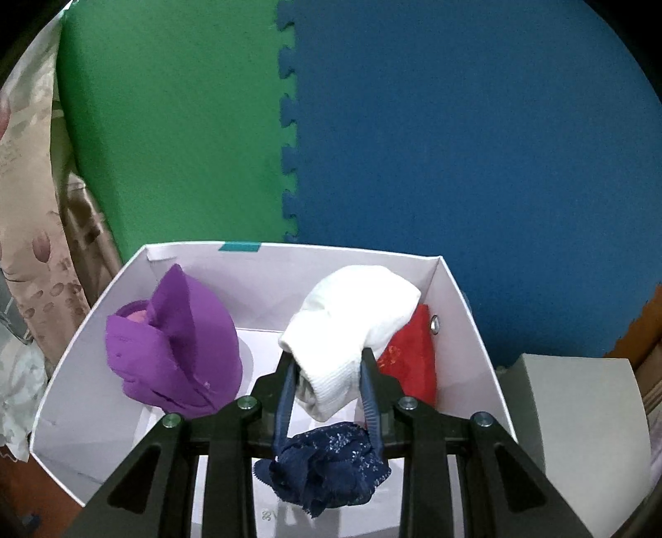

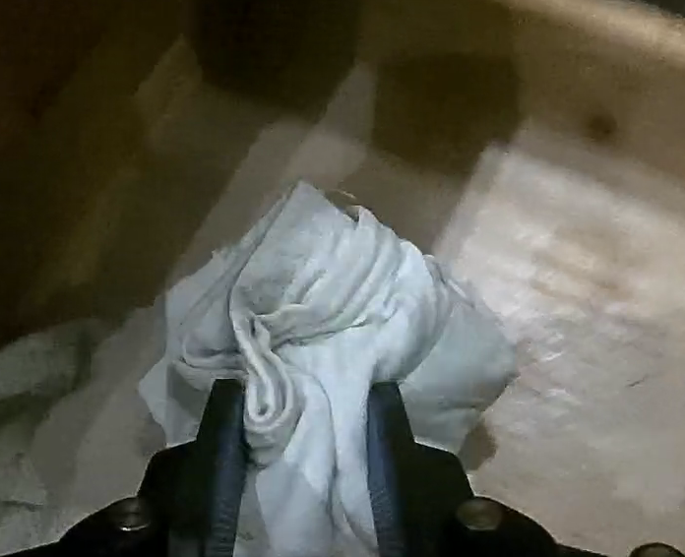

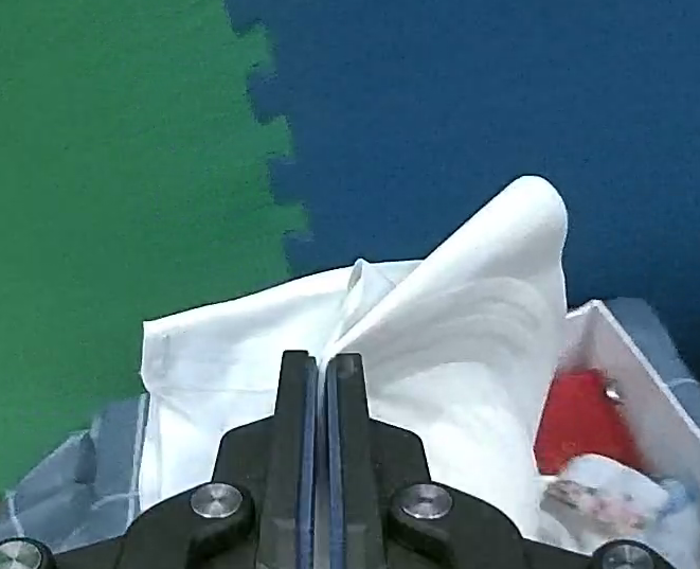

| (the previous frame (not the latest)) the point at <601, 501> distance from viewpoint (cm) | 18.1 |
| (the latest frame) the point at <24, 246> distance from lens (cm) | 51.9 |
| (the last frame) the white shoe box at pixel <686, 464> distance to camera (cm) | 31.5 |
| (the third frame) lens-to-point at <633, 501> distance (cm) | 28.3 |
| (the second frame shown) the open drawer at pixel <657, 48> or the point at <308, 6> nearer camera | open drawer at pixel <657, 48> |
